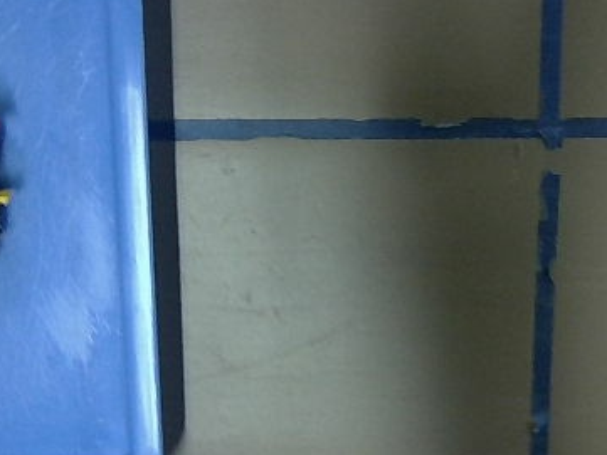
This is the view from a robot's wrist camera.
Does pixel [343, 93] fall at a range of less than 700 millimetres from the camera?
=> Yes.
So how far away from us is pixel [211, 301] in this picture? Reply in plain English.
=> Close to 352 millimetres.
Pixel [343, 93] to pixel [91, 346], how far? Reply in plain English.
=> Roughly 158 millimetres in a straight line.
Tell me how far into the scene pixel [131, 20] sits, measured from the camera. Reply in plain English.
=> 306 millimetres or so.
